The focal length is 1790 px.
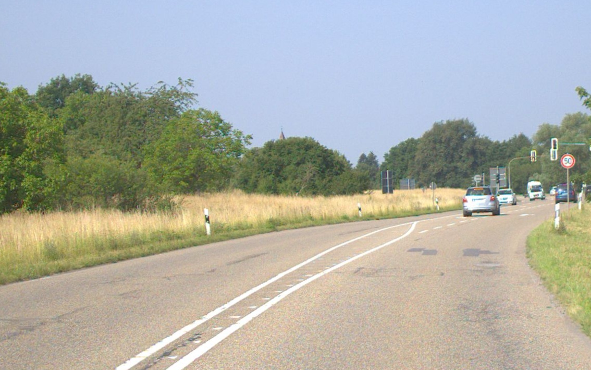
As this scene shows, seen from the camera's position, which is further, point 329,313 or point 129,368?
point 329,313

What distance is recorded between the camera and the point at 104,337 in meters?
18.8

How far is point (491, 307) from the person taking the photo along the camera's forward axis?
81.6ft

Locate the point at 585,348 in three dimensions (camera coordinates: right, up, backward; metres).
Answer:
(3.04, -1.70, -18.65)

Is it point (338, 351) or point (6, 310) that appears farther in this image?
point (6, 310)

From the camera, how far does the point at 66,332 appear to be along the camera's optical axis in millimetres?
19409

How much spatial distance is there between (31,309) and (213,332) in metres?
4.40

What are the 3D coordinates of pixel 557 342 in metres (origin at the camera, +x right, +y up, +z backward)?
(2.89, -1.72, -19.59)

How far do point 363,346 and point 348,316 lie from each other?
13.6 ft

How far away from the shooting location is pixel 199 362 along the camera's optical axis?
53.4 ft

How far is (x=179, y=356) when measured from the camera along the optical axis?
1688 centimetres

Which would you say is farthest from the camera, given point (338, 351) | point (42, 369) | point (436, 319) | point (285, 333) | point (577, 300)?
point (577, 300)

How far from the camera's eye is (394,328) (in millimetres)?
20821

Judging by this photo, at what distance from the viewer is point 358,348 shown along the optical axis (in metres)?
18.1

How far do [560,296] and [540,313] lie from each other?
3.60m

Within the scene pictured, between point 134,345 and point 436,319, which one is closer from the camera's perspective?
point 134,345

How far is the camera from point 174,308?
23.6m

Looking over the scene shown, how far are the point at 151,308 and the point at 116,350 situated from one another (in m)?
6.09

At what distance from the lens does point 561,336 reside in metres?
20.3

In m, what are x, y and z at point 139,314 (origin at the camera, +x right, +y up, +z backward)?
(-1.95, -1.62, -22.42)

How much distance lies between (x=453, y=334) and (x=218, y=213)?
3624 cm

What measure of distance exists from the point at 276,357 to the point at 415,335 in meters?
2.95

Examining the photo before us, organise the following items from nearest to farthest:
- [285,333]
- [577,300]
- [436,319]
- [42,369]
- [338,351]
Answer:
1. [42,369]
2. [338,351]
3. [285,333]
4. [436,319]
5. [577,300]
